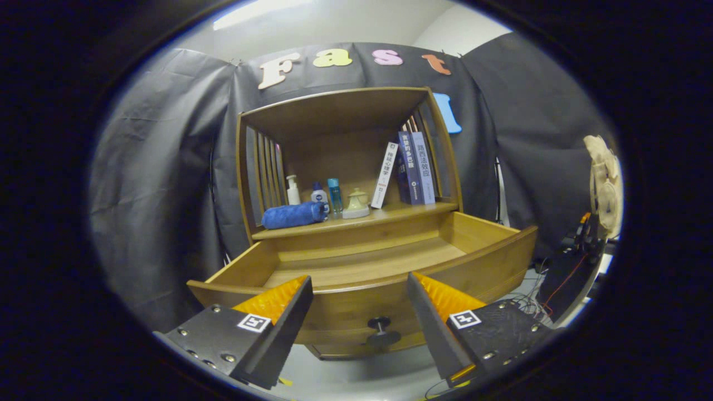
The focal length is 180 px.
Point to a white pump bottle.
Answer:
(292, 190)

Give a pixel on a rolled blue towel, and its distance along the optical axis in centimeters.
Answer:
(294,215), 45.9 centimeters

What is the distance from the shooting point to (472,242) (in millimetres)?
356

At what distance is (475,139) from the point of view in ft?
2.673

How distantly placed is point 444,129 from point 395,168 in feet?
1.031

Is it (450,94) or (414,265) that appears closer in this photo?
(414,265)

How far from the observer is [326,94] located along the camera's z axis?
38.5 centimetres

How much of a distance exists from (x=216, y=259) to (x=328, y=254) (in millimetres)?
604

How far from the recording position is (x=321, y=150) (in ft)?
2.417

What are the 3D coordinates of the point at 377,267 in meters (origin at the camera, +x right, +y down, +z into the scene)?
(0.040, 0.158, 0.399)

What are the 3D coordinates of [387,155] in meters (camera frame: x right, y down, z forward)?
(0.091, -0.201, 0.582)

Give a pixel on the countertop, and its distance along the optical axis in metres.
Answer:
(401, 213), 0.456 metres

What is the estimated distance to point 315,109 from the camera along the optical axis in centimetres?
46.1

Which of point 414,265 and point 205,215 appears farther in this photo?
point 205,215

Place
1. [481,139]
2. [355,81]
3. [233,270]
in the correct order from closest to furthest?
[233,270] < [355,81] < [481,139]

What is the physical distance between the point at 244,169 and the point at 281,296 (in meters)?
0.429

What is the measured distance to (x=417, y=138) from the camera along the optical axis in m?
0.507

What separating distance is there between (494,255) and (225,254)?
1.013 meters

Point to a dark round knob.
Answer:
(381, 329)

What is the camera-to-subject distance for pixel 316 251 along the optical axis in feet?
1.639

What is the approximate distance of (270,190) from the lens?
0.571m

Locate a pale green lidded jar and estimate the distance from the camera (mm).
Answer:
[356, 204], 492 mm
